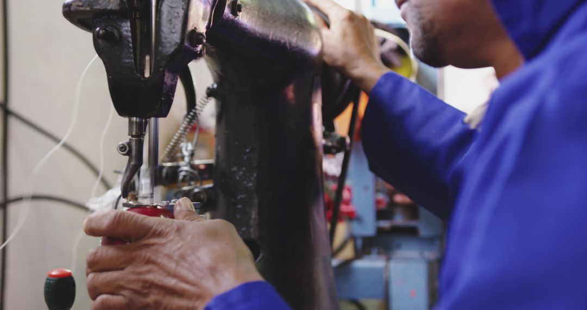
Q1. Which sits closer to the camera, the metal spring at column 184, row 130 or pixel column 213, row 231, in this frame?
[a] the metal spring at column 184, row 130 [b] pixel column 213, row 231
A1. b

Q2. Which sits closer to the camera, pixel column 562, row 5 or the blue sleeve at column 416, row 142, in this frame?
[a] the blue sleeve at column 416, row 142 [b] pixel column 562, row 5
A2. b

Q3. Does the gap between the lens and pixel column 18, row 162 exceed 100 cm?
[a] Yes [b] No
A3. b

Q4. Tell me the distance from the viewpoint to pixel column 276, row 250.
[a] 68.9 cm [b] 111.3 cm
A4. a

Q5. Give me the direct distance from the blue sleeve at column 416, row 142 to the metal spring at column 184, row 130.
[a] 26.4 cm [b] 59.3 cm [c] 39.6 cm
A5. a

